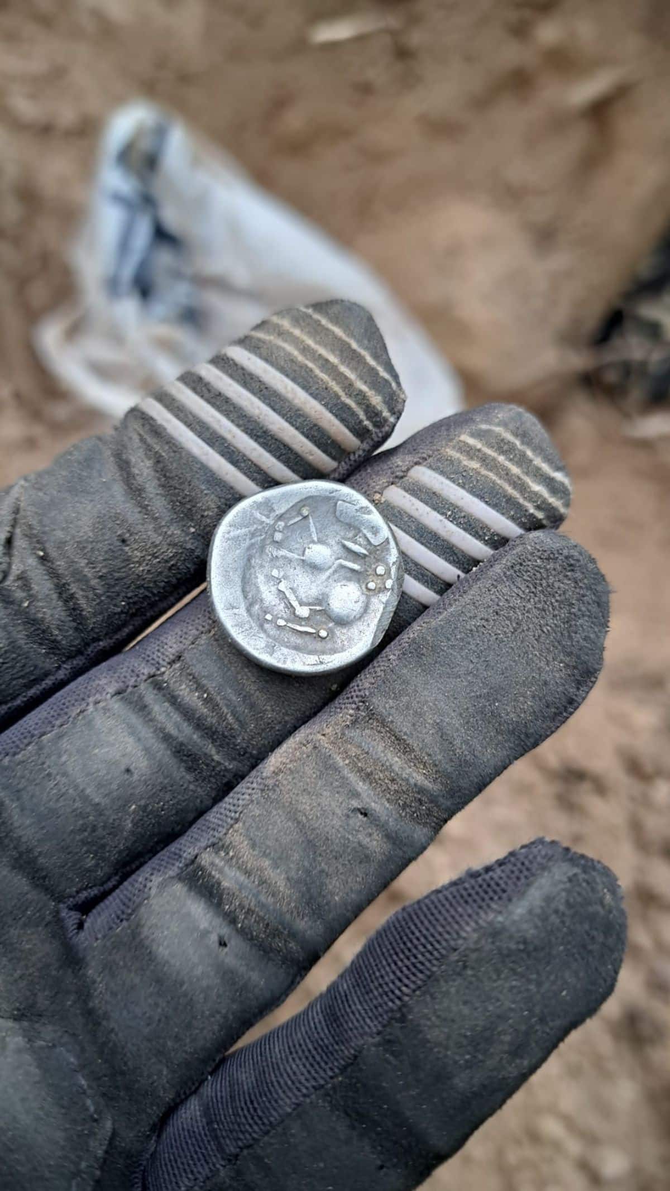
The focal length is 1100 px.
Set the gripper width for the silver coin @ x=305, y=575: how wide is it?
About 24 mm.
